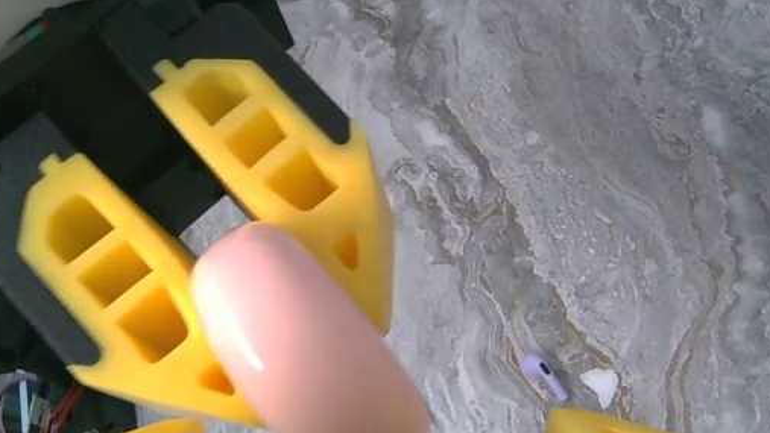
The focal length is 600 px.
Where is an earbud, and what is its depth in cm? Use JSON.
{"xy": [536, 366], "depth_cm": 33.8}
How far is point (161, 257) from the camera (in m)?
0.11
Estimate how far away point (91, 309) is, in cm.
10.4
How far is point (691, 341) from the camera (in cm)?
31.9
